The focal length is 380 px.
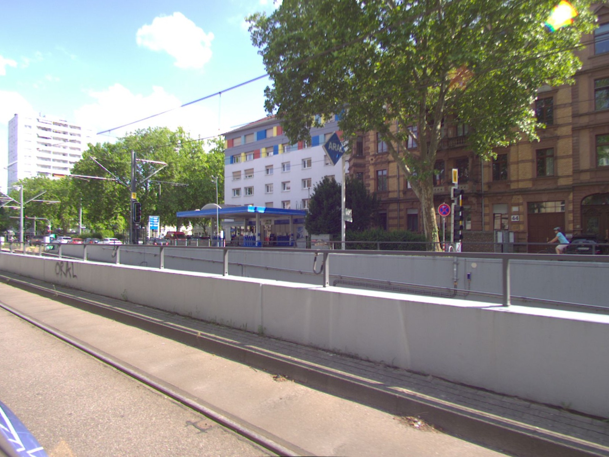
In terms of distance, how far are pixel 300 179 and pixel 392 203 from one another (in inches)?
870

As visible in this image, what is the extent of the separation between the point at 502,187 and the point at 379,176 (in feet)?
35.4

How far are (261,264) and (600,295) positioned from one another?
11.9 meters

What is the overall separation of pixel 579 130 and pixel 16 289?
3171 centimetres

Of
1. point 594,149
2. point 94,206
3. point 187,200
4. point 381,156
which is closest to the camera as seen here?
point 594,149

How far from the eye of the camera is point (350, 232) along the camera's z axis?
30.3 meters

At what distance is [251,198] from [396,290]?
1999 inches

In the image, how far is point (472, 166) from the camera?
35.5 m

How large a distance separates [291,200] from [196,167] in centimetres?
2385

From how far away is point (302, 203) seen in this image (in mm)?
54480

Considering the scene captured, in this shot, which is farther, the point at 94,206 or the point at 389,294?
the point at 94,206

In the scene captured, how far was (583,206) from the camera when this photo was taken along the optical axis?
83.8ft

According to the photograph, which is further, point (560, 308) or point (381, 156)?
point (381, 156)

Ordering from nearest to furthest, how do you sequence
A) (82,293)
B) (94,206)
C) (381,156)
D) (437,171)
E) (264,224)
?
(82,293) → (437,171) → (381,156) → (264,224) → (94,206)

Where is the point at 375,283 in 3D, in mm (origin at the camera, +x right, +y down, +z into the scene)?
(2451, 1834, 13001)

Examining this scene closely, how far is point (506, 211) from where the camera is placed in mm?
28575

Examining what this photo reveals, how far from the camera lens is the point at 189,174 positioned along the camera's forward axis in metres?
73.3

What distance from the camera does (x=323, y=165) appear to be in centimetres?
5167

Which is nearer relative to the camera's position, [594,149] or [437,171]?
[437,171]

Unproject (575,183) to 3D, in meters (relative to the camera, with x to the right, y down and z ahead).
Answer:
(18.25, -2.94, 25.47)

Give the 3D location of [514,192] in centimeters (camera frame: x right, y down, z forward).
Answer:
(1548, -259, 2798)

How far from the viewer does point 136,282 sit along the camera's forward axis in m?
7.58

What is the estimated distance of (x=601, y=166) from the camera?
24852 mm
